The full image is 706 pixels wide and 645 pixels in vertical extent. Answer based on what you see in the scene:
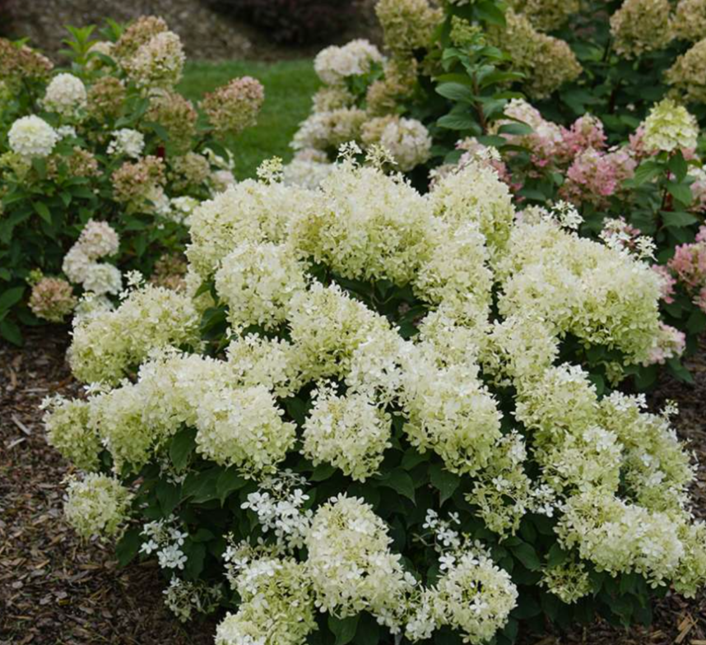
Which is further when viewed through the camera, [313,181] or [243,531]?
[313,181]

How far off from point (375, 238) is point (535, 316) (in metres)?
0.54

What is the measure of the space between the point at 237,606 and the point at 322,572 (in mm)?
698

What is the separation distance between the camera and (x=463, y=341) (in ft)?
9.77

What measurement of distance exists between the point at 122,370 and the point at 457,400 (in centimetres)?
129

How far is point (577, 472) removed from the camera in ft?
9.64

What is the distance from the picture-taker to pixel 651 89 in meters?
5.92

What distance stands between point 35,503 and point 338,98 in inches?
142

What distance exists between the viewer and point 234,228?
3340 mm

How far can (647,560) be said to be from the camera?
2873mm

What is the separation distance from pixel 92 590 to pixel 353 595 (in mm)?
1336

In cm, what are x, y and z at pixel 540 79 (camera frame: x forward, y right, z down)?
(555, 101, -131)

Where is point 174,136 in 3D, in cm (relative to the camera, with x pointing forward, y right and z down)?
(536, -92, -97)

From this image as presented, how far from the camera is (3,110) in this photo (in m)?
5.17

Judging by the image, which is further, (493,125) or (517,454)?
(493,125)

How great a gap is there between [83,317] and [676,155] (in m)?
2.55

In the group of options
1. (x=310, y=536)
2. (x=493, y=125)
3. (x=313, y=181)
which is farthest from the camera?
(x=313, y=181)

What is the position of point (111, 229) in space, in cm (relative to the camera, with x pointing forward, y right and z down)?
(491, -115, -44)

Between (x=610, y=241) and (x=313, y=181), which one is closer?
(x=610, y=241)

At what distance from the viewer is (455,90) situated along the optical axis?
475 cm

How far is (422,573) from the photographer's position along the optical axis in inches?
117

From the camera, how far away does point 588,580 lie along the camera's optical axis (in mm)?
2943

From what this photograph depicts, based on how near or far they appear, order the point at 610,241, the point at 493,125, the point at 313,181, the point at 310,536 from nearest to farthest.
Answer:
the point at 310,536 → the point at 610,241 → the point at 493,125 → the point at 313,181
